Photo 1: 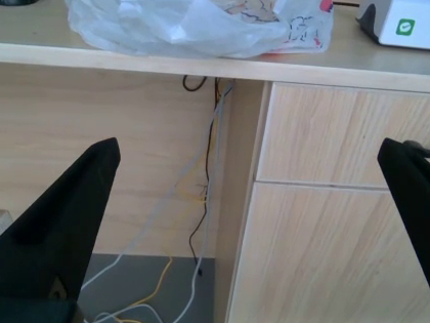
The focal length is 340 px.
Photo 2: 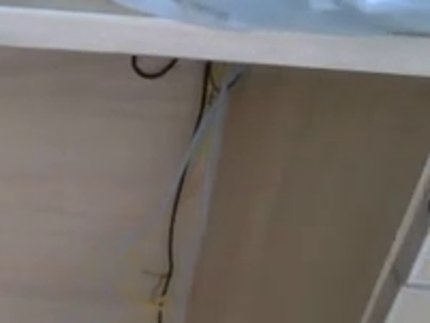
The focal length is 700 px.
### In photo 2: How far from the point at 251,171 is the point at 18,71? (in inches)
About 12.0in

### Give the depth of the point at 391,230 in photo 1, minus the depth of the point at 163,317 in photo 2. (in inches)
-21.5in

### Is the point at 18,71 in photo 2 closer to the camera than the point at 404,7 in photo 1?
No

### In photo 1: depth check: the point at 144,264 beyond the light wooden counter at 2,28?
Yes

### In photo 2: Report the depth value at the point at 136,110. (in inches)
About 34.0in

